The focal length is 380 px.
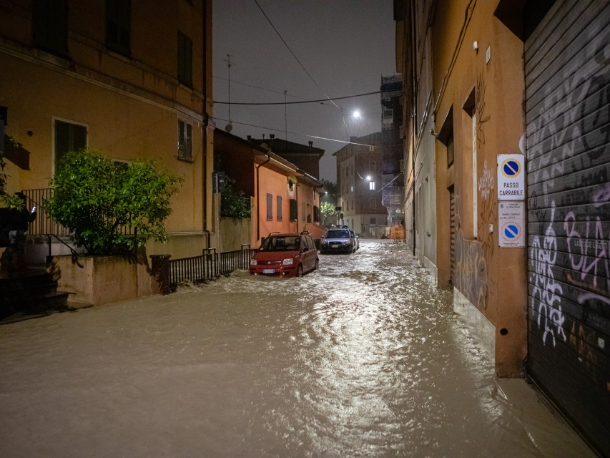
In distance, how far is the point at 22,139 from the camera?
991cm

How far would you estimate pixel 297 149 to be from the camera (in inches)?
2037

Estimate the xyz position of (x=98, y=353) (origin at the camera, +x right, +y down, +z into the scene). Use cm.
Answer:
(-282, 170, 515)

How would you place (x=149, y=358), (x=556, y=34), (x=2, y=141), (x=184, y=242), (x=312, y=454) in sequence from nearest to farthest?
(x=312, y=454) < (x=556, y=34) < (x=149, y=358) < (x=2, y=141) < (x=184, y=242)

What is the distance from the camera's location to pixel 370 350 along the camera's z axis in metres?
5.40

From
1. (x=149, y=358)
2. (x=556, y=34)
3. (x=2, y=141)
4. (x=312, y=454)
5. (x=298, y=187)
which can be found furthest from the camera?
(x=298, y=187)

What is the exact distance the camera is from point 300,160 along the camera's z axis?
52.7 m

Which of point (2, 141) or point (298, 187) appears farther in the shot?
point (298, 187)

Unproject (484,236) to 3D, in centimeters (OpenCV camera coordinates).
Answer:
(232, 10, 496)

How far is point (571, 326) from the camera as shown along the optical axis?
321 cm

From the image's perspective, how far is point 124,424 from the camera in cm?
326

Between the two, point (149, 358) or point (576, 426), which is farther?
point (149, 358)

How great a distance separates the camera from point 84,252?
29.3 feet

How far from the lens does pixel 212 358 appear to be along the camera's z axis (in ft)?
16.3

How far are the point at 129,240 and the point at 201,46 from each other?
11.6m

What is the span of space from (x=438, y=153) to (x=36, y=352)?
9.84 meters

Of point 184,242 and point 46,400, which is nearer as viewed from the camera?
point 46,400

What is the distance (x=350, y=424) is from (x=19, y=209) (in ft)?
21.4

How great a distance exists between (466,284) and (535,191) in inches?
111

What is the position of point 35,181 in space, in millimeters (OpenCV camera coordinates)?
(-7303, -1288, 10166)

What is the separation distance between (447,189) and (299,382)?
24.0 feet

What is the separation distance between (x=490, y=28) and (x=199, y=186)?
44.3 feet

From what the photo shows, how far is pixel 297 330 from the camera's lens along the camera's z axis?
6386 mm
